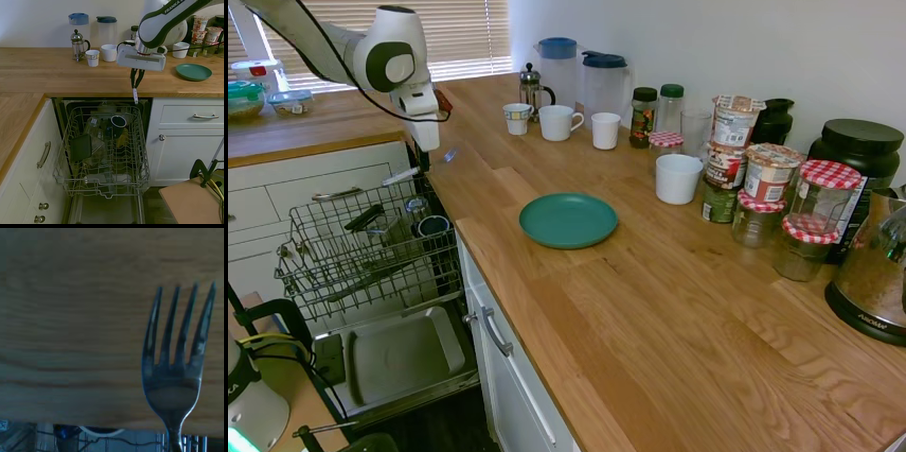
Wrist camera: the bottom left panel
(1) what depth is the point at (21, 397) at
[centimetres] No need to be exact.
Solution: I'd estimate 19 centimetres.
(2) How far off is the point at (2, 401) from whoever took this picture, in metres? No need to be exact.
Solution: Somewhere near 0.20 metres.
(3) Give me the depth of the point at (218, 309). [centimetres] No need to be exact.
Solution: Roughly 18 centimetres from the viewpoint.
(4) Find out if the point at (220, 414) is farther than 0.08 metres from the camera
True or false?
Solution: true
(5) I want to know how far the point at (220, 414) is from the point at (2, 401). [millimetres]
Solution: 141 millimetres or so.
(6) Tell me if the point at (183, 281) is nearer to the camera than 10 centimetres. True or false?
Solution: false
